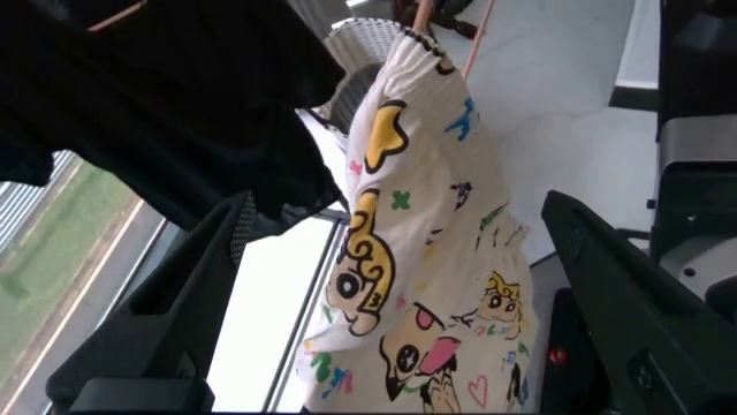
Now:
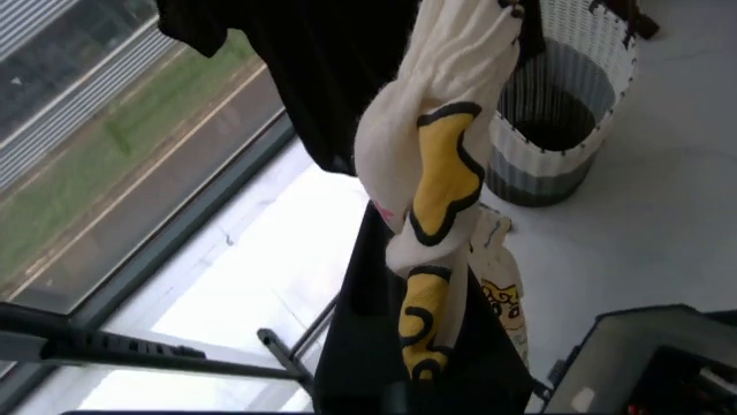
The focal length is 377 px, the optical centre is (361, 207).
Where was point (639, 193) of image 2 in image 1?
[509, 167]
